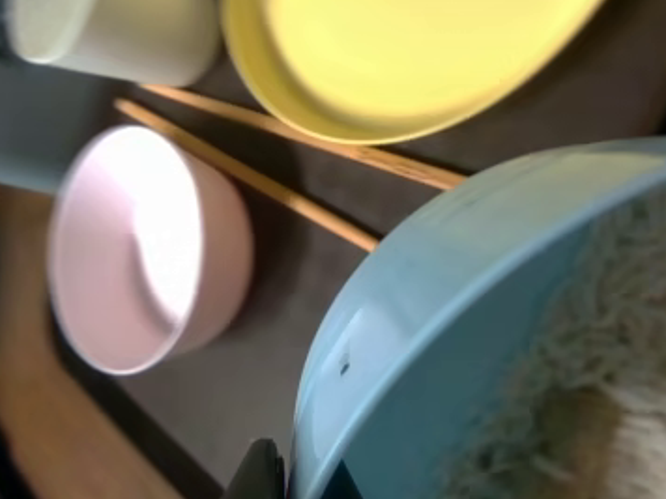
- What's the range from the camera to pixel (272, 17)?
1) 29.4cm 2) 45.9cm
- 1)
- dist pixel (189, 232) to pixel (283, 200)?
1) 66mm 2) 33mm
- 1)
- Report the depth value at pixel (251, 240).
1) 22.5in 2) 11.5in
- 2)
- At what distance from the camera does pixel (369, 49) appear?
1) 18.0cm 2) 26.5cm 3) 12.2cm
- 2)
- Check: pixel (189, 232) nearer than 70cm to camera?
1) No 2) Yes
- 2)
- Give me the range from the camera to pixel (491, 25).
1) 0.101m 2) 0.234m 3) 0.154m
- 2)
